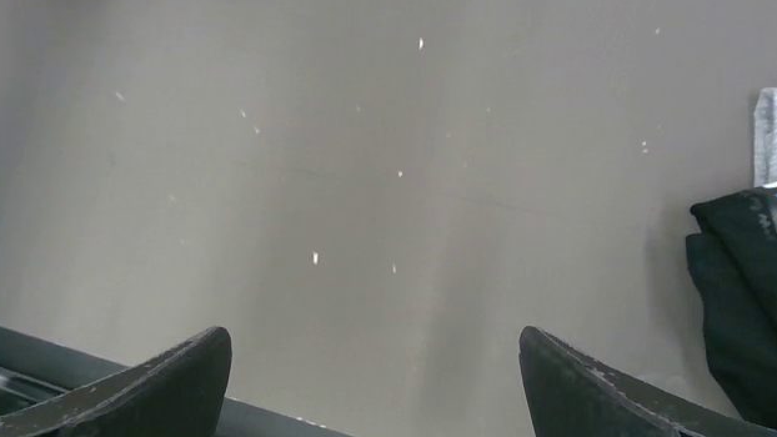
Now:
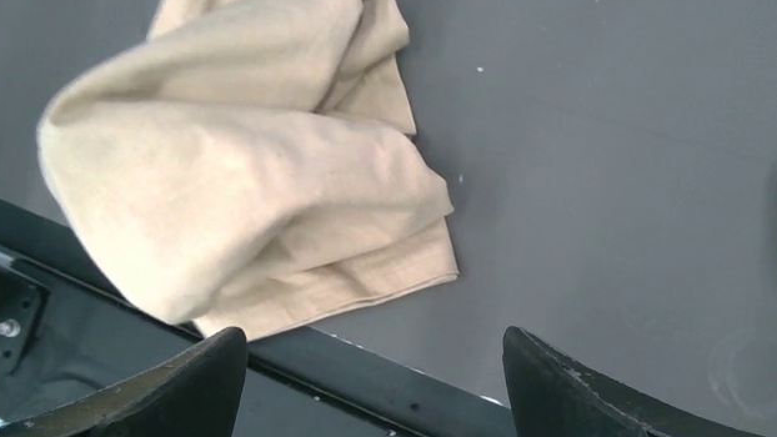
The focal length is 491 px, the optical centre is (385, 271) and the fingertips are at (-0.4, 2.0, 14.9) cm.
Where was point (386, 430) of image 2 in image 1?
out of view
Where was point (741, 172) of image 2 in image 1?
[625, 240]
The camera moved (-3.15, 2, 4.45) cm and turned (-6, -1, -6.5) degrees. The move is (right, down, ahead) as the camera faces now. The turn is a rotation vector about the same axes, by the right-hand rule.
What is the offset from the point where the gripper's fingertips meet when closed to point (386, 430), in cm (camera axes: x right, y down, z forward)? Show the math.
In image 1: out of view, so can't triangulate
Estimated depth: about 30.5 cm
Right of the camera = (x - centre x) * depth / focal length = (386 - 385) * 30.5 / 491 = 0.1 cm
Down from the camera = (y - centre y) * depth / focal length = (430 - 271) * 30.5 / 491 = 9.9 cm
Offset = (right, down, depth) - fingertips = (0.1, 9.9, 30.5) - (-0.4, 2.0, 14.9) = (0.5, 7.9, 15.6) cm
Would closing now pinch that exact spot? no
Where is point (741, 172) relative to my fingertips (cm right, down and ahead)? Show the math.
In image 1: (625, 240)
Lens distortion: small
Corrected for the turn = (625, 240) rotated by (6, 1, 6.5) degrees = (643, 216)
Parallax in x = 643 - 741 = -98 px
Pixels from centre = 643 - 385 = 258 px
Depth = (focal length * move right - pixels from centre * move ahead) / parallax = (491 * (-3.15) - 258 * 4.45) / (-98) = (-1546.65 - 1148.1) / (-98) = -2694.75 / (-98) = 27.5 cm
Right of the camera: about 20.2 cm
Down from the camera: about -5.6 cm
Offset = (right, down, depth) - fingertips = (20.2, -5.6, 27.5) - (-0.4, 2.0, 14.9) = (20.6, -7.6, 12.6) cm
Would closing now pinch that exact spot? no
